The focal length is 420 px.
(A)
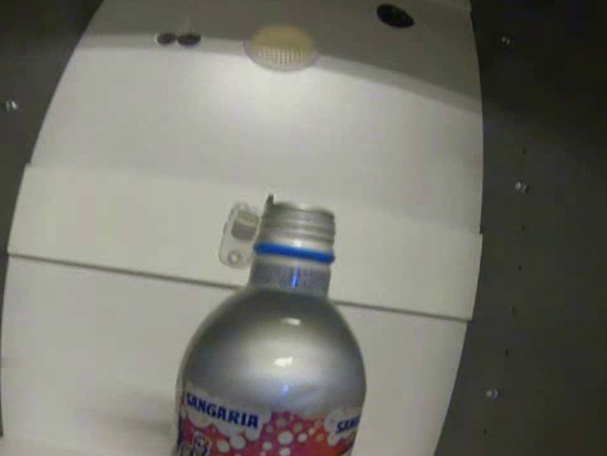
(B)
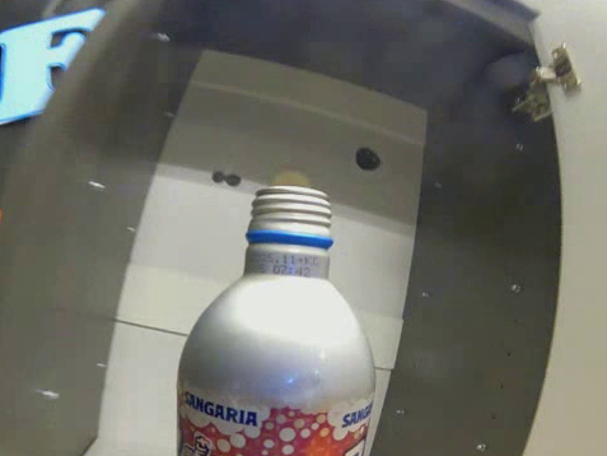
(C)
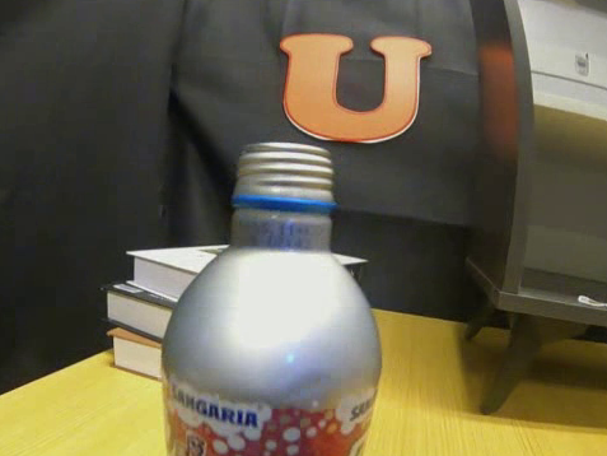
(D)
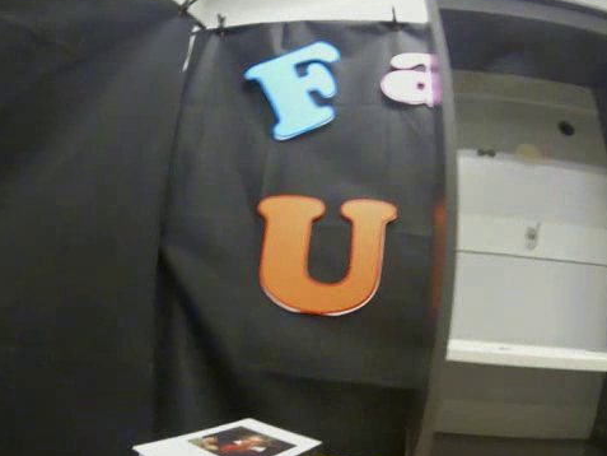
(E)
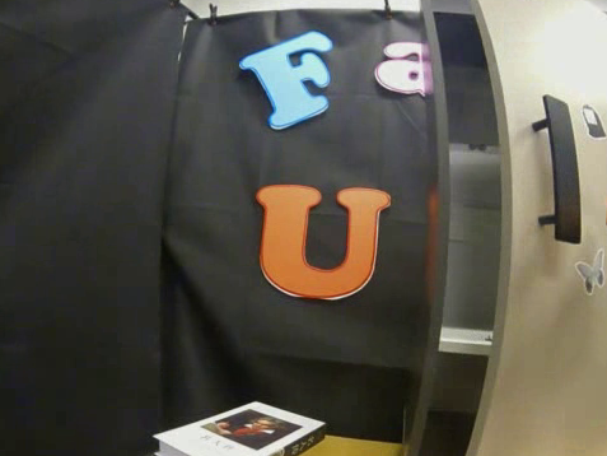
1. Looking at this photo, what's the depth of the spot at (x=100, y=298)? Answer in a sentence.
The camera is separated from the spot at (x=100, y=298) by 77.5 cm.
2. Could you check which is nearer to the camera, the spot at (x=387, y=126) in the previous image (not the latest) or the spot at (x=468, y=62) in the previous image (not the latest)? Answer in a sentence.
Between the spot at (x=387, y=126) in the previous image (not the latest) and the spot at (x=468, y=62) in the previous image (not the latest), the one more in the foreground is the spot at (x=468, y=62) in the previous image (not the latest).
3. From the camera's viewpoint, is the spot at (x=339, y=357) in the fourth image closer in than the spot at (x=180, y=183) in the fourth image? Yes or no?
yes
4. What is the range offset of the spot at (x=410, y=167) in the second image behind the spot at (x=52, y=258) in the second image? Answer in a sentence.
Seen from the camera, the spot at (x=410, y=167) in the second image lies further off than the spot at (x=52, y=258) in the second image by about 33.2 cm.
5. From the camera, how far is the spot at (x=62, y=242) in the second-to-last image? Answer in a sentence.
From where the picture was taken, the spot at (x=62, y=242) in the second-to-last image is about 71.0 cm away.
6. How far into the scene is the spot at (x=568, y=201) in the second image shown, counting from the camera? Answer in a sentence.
The spot at (x=568, y=201) in the second image shown lies at roughly 26.2 cm from the camera.
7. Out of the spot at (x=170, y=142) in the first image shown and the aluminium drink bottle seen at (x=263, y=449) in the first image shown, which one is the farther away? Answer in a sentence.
Out of the spot at (x=170, y=142) in the first image shown and the aluminium drink bottle seen at (x=263, y=449) in the first image shown, the one further from the camera is the spot at (x=170, y=142) in the first image shown.
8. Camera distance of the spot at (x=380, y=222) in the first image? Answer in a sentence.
The estimated depth of the spot at (x=380, y=222) in the first image from the camera is 28.7 cm.
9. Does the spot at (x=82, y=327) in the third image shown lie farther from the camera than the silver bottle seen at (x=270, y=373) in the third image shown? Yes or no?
yes
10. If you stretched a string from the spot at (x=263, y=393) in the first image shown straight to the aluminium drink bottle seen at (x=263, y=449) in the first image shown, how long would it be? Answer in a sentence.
Measured in 3D, the distance from the spot at (x=263, y=393) in the first image shown to the aluminium drink bottle seen at (x=263, y=449) in the first image shown is 1.9 cm.
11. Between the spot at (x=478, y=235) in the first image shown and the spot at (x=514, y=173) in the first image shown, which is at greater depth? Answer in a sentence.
Ranking the spot at (x=478, y=235) in the first image shown and the spot at (x=514, y=173) in the first image shown by depth, the farther comes out as the spot at (x=478, y=235) in the first image shown.
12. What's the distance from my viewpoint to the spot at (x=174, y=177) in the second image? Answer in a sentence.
The spot at (x=174, y=177) in the second image sits 44.6 cm from the camera.
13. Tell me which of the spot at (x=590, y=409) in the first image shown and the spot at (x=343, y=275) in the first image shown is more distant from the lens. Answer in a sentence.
Of the spot at (x=590, y=409) in the first image shown and the spot at (x=343, y=275) in the first image shown, the more remote from the camera is the spot at (x=343, y=275) in the first image shown.
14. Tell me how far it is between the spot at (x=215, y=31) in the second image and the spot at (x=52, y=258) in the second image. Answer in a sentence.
Going straight from the spot at (x=215, y=31) in the second image to the spot at (x=52, y=258) in the second image covers 40.5 cm.
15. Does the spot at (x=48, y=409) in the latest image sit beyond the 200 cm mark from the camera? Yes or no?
no
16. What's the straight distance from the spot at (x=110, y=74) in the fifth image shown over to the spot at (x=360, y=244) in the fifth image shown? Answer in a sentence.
The estimated distance from the spot at (x=360, y=244) in the fifth image shown to the spot at (x=110, y=74) in the fifth image shown is 74.9 cm.
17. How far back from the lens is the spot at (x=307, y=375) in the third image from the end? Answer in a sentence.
The spot at (x=307, y=375) in the third image from the end lies at roughly 7.9 cm from the camera.
